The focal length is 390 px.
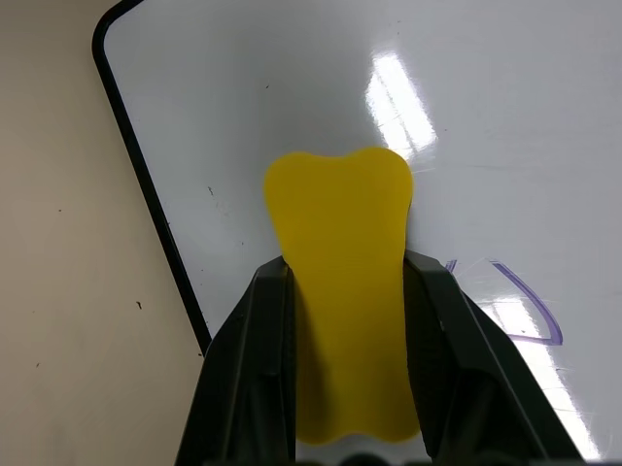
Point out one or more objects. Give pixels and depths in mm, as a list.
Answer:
- yellow eraser (339, 253): 87 mm

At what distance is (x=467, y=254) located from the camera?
107 mm

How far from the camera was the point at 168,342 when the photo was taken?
12.3cm

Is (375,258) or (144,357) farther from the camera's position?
(144,357)

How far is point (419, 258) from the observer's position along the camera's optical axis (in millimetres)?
89

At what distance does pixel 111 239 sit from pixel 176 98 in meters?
0.051

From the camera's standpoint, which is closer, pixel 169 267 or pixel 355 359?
pixel 355 359

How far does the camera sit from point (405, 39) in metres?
0.112

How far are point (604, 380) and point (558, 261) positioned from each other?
3.3cm

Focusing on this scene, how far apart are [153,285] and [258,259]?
37 millimetres

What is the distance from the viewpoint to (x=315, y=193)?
89mm

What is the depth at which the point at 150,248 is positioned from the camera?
128 millimetres

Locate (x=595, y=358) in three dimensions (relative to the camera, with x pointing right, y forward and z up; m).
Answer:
(0.076, 0.100, -0.033)

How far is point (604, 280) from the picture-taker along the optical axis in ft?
0.328

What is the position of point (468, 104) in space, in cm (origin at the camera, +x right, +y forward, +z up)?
(4.6, 10.8, 3.6)

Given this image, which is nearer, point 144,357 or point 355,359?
point 355,359

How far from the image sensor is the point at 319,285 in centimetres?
8.7

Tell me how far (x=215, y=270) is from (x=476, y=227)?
0.261 ft
